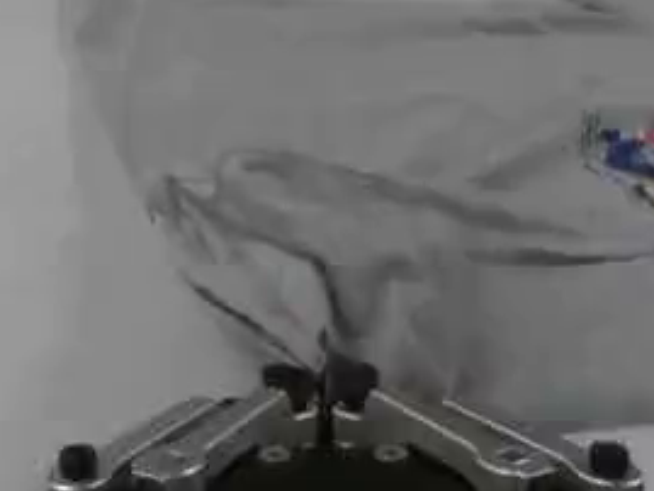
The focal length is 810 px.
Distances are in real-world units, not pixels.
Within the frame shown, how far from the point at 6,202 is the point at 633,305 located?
0.856 ft

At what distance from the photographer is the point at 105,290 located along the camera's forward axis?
0.958 feet

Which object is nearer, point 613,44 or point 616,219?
point 616,219

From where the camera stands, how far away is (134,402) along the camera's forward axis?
260 millimetres

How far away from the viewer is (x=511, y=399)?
11.55 inches

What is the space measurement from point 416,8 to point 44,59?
0.806 ft

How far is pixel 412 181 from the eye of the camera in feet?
1.19

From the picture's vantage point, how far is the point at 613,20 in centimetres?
55.9

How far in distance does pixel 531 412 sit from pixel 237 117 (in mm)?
191

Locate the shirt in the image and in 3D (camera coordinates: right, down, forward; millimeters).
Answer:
[511, 210], at (83, -17, 368)

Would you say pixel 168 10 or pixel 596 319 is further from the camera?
pixel 168 10

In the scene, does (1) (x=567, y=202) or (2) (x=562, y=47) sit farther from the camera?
(2) (x=562, y=47)

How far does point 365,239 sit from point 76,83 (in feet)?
0.55

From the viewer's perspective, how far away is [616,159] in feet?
1.40

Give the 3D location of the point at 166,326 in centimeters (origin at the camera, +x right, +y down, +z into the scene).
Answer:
(-5.7, 2.9, 28.6)

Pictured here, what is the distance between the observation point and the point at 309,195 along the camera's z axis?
347 mm

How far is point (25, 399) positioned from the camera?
252mm

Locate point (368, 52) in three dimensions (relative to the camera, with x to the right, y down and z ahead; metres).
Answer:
(0.024, -0.113, 0.462)
